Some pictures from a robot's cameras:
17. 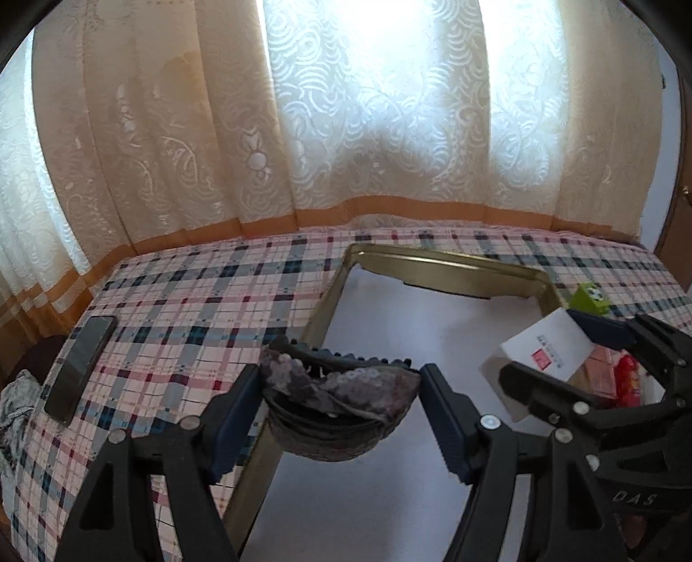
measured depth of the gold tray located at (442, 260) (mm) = 242
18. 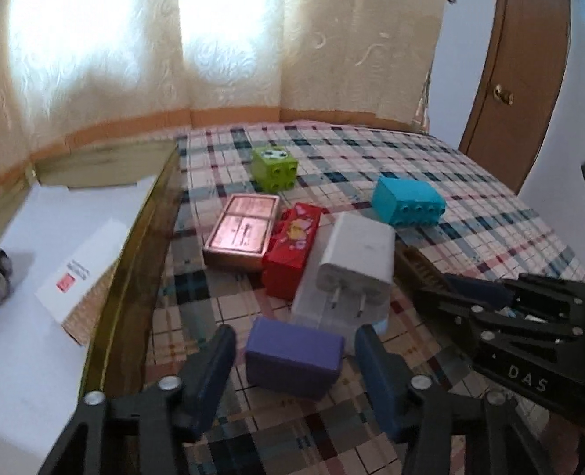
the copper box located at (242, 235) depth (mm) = 177
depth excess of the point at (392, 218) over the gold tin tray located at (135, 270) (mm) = 108
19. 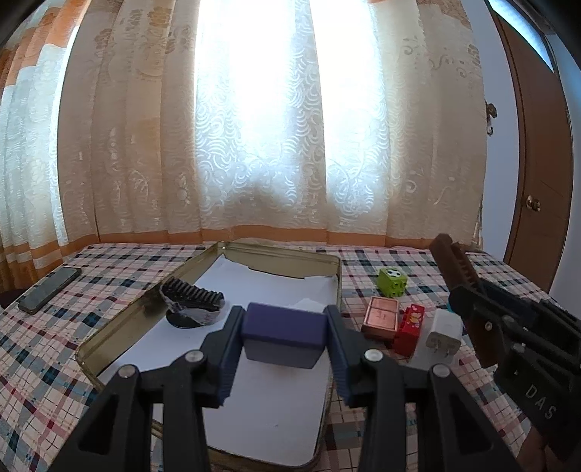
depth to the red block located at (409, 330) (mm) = 205
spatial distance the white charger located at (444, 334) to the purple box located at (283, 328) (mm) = 175
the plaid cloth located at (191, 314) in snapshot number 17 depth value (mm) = 263
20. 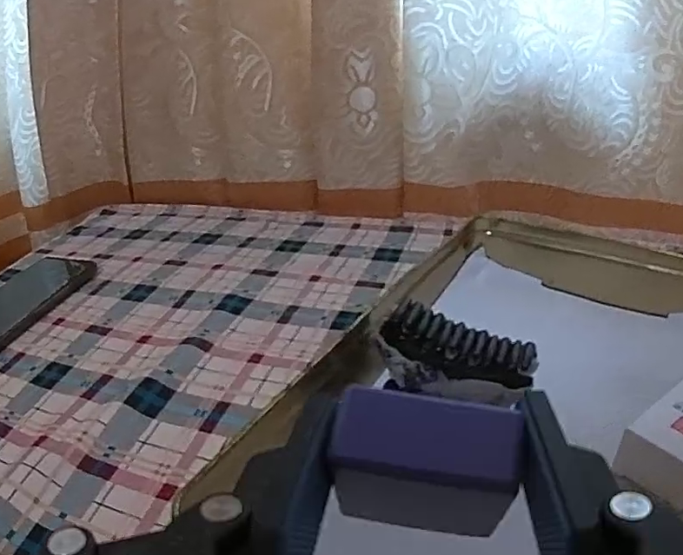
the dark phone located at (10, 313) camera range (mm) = 342
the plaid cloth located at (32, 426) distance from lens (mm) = 246
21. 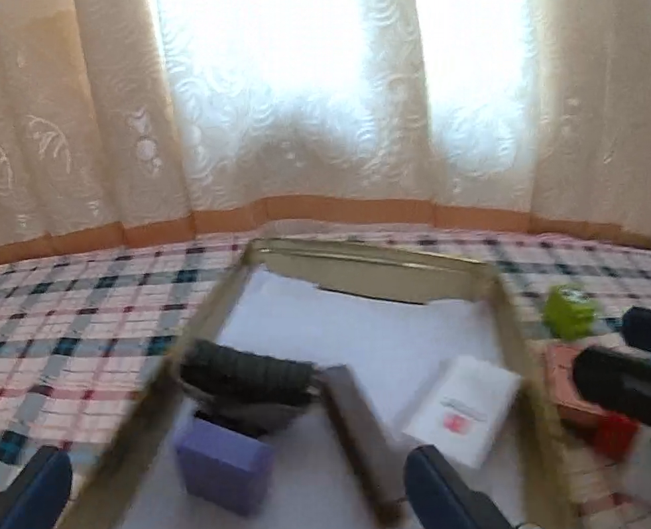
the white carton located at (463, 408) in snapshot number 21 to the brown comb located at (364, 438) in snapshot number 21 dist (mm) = 57
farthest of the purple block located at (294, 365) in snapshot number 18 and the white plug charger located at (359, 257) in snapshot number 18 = white plug charger
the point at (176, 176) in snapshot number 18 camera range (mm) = 203
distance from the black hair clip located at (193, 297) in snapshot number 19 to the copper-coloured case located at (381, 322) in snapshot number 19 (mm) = 208
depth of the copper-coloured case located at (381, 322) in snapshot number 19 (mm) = 238
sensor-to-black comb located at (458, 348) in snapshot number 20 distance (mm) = 223
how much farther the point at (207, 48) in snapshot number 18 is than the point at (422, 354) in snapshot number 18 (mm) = 156
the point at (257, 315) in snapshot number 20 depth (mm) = 349
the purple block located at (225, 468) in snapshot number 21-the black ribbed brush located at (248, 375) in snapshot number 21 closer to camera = purple block
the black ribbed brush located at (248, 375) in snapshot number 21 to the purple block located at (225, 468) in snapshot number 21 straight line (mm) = 54
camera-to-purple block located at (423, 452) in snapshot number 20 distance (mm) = 97
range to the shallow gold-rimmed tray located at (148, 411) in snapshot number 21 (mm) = 169
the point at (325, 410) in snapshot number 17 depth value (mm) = 92
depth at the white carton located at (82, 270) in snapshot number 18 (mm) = 118
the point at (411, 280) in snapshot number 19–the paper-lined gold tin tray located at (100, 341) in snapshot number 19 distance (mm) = 453
